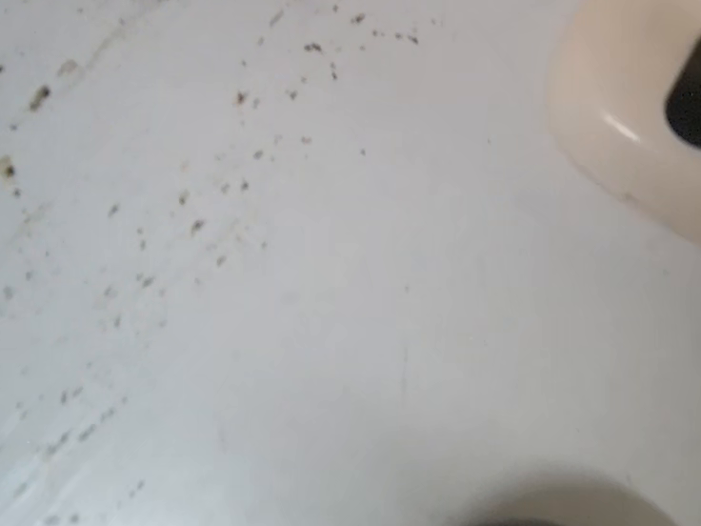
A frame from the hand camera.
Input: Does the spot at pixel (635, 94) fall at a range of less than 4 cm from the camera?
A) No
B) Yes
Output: A) No
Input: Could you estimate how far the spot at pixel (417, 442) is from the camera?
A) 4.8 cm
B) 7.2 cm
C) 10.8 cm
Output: C) 10.8 cm
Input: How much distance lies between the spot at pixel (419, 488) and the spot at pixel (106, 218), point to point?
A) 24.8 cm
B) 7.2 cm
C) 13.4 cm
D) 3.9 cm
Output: B) 7.2 cm
